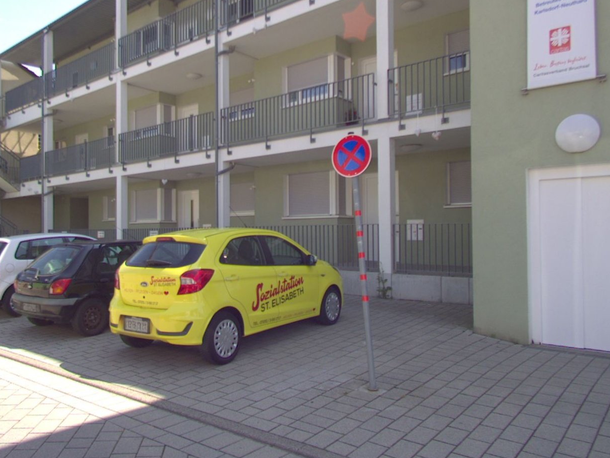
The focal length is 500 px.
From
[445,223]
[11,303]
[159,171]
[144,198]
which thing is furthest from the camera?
[144,198]

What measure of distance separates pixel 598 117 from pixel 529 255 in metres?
1.79

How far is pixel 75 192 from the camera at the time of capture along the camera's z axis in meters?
19.3

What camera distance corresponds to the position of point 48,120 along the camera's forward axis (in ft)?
61.4

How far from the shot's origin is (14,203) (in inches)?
897

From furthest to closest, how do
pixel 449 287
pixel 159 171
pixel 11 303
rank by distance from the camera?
pixel 159 171, pixel 449 287, pixel 11 303

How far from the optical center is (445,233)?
1184cm

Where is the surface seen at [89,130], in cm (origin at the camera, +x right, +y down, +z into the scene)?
(-942, -421, 2097)

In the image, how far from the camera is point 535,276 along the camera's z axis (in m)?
6.89

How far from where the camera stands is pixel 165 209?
57.0 feet

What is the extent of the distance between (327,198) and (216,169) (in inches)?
117

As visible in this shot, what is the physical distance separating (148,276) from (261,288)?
1404 millimetres

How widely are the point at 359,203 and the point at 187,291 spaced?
27.5 ft

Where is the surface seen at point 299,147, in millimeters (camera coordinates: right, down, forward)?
(-138, -1797, 11420)

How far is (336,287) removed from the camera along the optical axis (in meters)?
7.74

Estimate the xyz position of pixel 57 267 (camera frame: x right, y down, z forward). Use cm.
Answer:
(-372, 56, 717)

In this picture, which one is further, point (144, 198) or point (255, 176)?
point (144, 198)

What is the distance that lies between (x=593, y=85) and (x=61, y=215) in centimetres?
2182

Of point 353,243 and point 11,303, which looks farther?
point 353,243

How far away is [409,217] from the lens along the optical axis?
40.7 feet

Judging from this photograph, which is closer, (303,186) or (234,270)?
(234,270)

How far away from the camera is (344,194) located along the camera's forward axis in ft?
43.7

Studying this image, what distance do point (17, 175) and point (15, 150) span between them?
1.25 m
